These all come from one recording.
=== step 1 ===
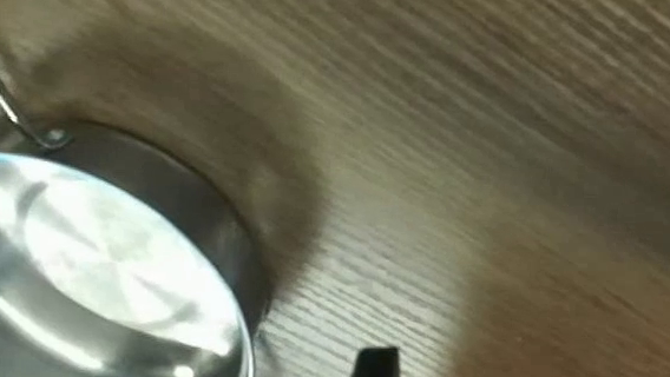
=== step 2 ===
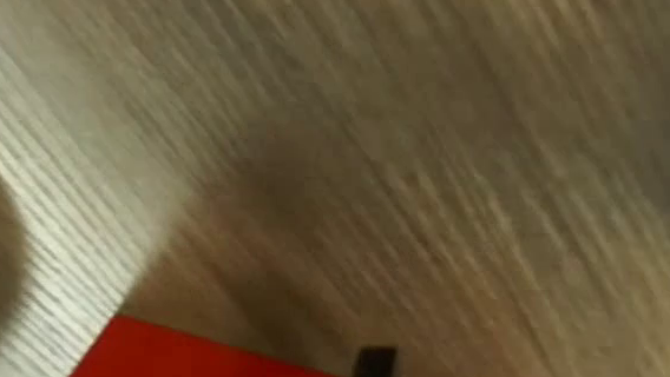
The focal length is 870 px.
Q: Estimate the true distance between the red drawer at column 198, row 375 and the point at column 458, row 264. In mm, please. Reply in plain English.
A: In the real scene, the red drawer at column 198, row 375 and the point at column 458, row 264 are separated by 66 mm, point to point.
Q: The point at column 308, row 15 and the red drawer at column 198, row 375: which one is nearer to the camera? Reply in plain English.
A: In the depth comparison of the point at column 308, row 15 and the red drawer at column 198, row 375, the closer one is the point at column 308, row 15.
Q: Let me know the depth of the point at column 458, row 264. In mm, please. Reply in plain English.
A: The point at column 458, row 264 appears at a camera distance of 198 mm.
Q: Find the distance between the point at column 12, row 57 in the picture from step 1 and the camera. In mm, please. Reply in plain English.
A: The point at column 12, row 57 in the picture from step 1 sits 229 mm from the camera.
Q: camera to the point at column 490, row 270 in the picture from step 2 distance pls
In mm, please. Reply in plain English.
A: The distance from the camera to the point at column 490, row 270 in the picture from step 2 is 197 mm.
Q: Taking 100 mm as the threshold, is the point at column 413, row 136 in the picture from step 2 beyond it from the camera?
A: Yep
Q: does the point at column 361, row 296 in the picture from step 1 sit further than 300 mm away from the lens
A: Nope
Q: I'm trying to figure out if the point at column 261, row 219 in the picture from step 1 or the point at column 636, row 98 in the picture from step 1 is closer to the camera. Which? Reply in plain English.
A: Of the point at column 636, row 98 in the picture from step 1 and the point at column 261, row 219 in the picture from step 1, the one nearer the lens is the point at column 636, row 98 in the picture from step 1.
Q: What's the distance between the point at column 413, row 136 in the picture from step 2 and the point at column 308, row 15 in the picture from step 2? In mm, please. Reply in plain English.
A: Measured point to point, the point at column 413, row 136 in the picture from step 2 and the point at column 308, row 15 in the picture from step 2 are 32 mm apart.
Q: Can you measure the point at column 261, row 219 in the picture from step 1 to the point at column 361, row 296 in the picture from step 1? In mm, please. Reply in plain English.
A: distance from the point at column 261, row 219 in the picture from step 1 to the point at column 361, row 296 in the picture from step 1 is roughly 34 mm
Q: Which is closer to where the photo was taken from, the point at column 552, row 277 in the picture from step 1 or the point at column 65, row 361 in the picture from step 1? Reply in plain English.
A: Of the point at column 552, row 277 in the picture from step 1 and the point at column 65, row 361 in the picture from step 1, nearest the camera position is the point at column 552, row 277 in the picture from step 1.
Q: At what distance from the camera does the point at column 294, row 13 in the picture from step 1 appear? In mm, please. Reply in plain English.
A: The point at column 294, row 13 in the picture from step 1 has a depth from the camera of 202 mm.
